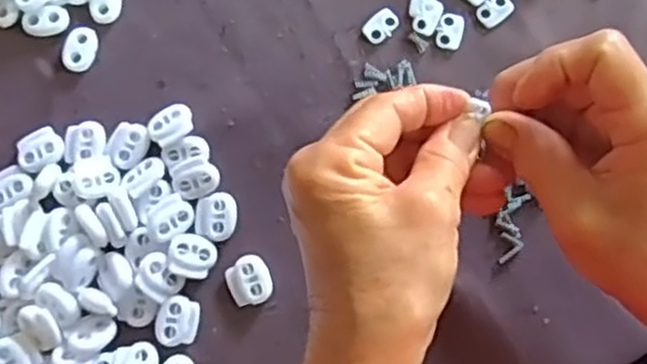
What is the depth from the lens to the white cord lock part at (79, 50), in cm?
36.8
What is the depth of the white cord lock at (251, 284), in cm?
34.1
